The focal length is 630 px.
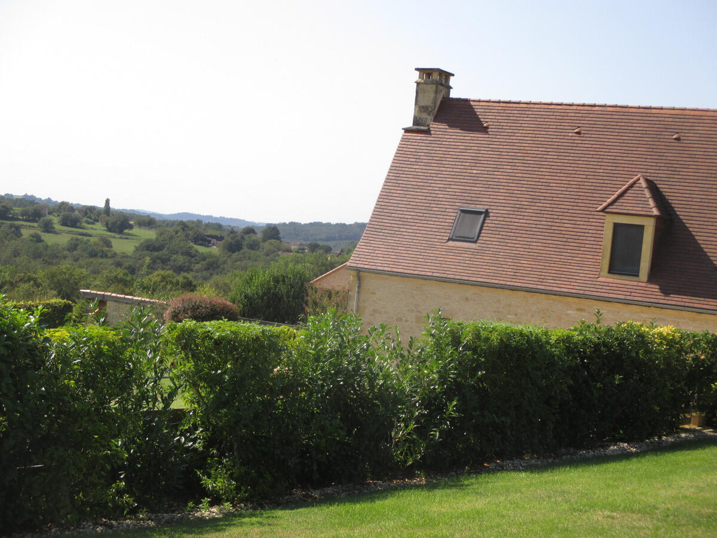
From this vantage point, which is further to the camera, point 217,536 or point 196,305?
point 196,305

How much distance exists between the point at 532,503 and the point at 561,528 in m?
0.95

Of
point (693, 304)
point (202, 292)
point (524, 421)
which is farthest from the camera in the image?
point (202, 292)

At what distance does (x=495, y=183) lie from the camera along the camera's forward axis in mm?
17406

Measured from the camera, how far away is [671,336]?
35.5 feet

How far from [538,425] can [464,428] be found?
1.36 metres

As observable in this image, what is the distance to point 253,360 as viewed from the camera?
23.7 feet

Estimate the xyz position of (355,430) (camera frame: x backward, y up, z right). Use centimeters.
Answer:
(-804, -205, -3)

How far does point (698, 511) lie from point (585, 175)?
12.3m

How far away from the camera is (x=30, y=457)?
19.0 ft

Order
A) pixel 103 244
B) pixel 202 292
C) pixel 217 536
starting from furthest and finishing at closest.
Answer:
1. pixel 103 244
2. pixel 202 292
3. pixel 217 536

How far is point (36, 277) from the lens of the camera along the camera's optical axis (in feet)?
142

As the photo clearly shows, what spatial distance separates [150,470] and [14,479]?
1440 mm

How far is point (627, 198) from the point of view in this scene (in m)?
15.1

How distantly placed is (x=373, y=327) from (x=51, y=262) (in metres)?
59.0

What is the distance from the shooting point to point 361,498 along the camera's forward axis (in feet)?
23.5

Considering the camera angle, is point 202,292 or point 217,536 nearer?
point 217,536

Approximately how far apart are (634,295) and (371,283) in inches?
255

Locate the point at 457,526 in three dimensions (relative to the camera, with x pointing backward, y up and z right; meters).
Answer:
(-5.64, -2.30, 0.89)

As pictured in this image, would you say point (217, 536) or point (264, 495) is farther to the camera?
point (264, 495)

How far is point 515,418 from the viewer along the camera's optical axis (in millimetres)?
9188

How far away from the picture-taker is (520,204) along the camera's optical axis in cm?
1684

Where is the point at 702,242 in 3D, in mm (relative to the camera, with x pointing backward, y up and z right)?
(-14742, 606, 8012)
